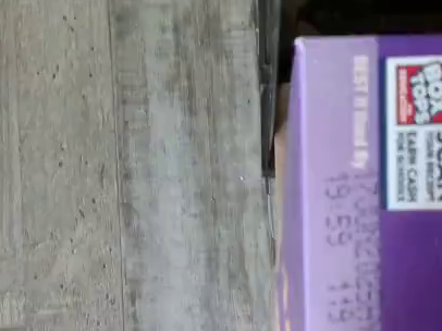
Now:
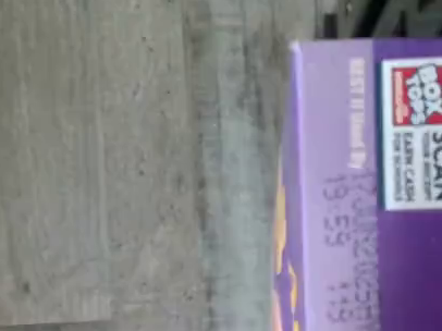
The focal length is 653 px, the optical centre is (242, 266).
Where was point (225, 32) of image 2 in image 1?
[154, 9]
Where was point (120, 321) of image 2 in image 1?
[33, 328]
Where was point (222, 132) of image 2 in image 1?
[149, 119]
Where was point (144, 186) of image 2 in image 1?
[62, 178]
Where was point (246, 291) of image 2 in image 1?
[174, 294]
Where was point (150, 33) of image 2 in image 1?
[71, 11]
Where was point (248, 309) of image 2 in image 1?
[176, 315]
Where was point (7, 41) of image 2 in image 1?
out of view
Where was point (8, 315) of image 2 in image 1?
out of view
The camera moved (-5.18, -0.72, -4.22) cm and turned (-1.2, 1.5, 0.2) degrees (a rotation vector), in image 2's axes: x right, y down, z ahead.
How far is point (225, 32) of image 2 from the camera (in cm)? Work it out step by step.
Match in image 1: (154, 9)
Lens distortion: small
Corrected for the turn = (154, 9) rotated by (1.2, -1.5, -0.2) degrees = (135, -8)
Disparity in x = 135 - 225 = -90 px
Pixels from centre = 135 - 242 = -107 px
Depth = (focal length * move right - pixels from centre * move ahead) / disparity = (653 * (-5.18) - (-107) * (-4.22)) / (-90) = (-3382.54 - 451.54) / (-90) = -3834.08 / (-90) = 42.6 cm
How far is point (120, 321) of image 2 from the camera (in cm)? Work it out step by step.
Match in image 1: (33, 328)
Lens distortion: small
Corrected for the turn = (33, 328) rotated by (1.2, -1.5, -0.2) degrees = (15, 315)
Disparity in x = 15 - 120 = -105 px
Pixels from centre = 15 - 242 = -227 px
Depth = (focal length * move right - pixels from centre * move ahead) / disparity = (653 * (-5.18) - (-227) * (-4.22)) / (-105) = (-3382.54 - 957.94) / (-105) = -4340.48 / (-105) = 41.3 cm
